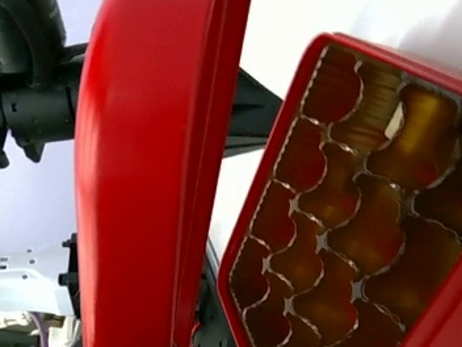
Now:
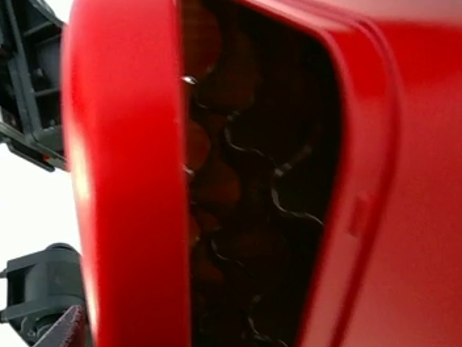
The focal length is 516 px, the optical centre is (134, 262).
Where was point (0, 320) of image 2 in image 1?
[61, 282]
